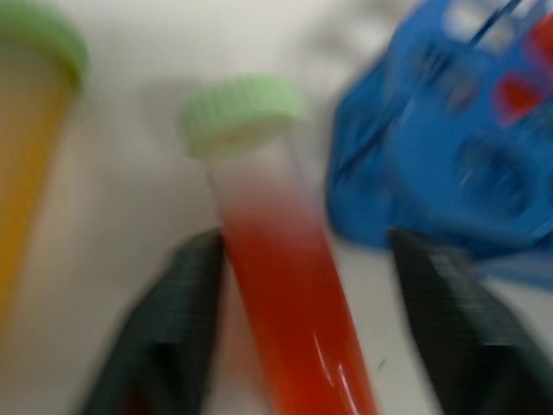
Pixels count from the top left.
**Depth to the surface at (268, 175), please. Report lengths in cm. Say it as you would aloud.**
Ten centimetres

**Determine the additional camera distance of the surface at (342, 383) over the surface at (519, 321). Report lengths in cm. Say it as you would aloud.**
Three centimetres

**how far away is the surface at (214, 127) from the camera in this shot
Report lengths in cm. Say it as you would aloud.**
Nine centimetres

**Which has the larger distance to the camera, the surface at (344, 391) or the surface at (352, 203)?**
The surface at (352, 203)

